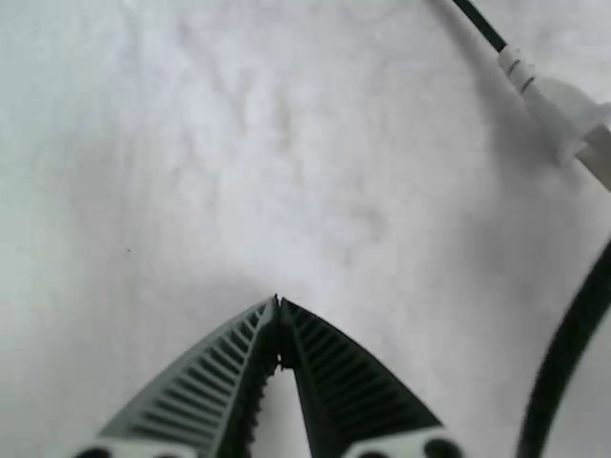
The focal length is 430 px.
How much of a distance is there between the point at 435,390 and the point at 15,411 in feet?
0.47

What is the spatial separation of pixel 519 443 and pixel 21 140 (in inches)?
8.00

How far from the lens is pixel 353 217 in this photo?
0.14m

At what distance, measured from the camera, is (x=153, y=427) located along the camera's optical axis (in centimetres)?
8.0

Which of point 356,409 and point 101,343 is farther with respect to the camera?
point 101,343

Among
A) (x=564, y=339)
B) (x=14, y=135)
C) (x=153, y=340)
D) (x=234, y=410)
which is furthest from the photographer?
(x=14, y=135)

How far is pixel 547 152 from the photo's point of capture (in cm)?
13.6

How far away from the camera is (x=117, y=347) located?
0.15 metres

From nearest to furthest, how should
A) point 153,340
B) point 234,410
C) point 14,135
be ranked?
point 234,410, point 153,340, point 14,135

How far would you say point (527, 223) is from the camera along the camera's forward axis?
0.437 feet

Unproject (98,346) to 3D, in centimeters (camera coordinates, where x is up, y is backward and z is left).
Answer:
(-4.1, -15.0, 7.2)

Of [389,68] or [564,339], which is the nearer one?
[564,339]

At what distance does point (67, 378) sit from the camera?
150mm

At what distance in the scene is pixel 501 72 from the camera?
0.14 metres

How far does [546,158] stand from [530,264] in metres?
0.03

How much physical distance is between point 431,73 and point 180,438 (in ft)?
0.43

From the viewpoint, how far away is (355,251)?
0.14 m

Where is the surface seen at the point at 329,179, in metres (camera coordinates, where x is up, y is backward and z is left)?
(0.017, -0.146, -0.008)

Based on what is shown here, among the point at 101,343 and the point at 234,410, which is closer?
the point at 234,410

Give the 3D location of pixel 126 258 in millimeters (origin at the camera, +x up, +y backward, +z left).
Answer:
(-10, -153, 64)

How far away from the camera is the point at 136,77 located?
166 millimetres

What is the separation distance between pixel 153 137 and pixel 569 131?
5.35 inches

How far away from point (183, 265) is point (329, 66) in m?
0.09
